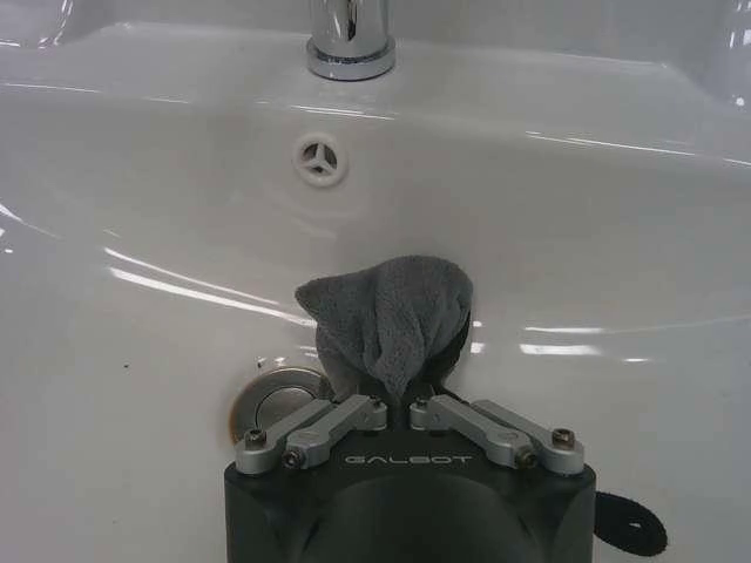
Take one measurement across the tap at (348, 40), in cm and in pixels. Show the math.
True size ≈ 4.5 cm
Edges: (310, 40), (393, 40)
Size in pixels = 393 − 310 = 83 px
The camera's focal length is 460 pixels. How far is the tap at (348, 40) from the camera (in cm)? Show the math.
Depth = focal length × true size ÷ size in pixels = 460 × 4.5 ÷ 83 = 24.9 cm
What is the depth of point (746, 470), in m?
0.178
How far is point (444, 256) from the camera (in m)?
0.232
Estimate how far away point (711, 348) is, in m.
0.203
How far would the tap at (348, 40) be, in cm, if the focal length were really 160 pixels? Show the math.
Depth = focal length × true size ÷ size in pixels = 160 × 4.5 ÷ 83 = 8.7 cm
